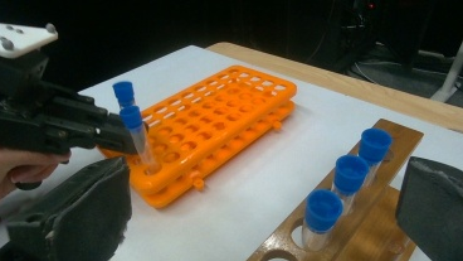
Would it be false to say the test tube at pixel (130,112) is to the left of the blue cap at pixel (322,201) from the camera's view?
No
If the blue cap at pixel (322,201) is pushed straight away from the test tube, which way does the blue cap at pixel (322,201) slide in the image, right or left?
Right
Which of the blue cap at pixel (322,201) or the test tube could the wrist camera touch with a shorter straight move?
The blue cap
